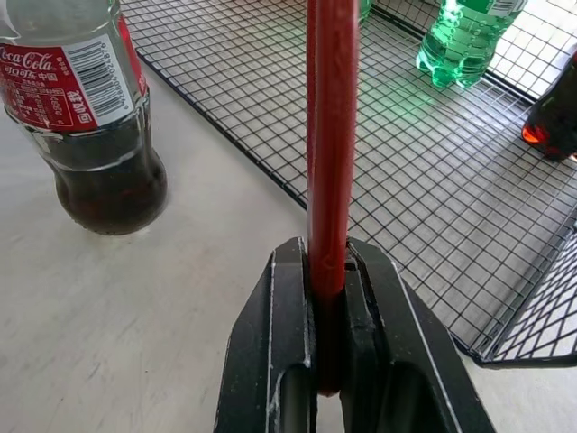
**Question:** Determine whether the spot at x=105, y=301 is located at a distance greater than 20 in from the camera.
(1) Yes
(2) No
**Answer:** (2)

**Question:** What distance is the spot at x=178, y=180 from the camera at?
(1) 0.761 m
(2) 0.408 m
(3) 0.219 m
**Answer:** (3)

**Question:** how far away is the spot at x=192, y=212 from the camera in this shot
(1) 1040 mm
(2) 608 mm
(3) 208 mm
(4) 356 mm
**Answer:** (3)

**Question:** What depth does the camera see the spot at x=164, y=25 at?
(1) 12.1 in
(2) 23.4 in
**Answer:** (1)

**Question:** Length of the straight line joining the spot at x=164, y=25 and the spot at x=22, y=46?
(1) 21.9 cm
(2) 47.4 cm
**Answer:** (1)

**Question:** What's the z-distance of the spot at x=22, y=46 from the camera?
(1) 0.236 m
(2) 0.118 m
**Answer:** (2)

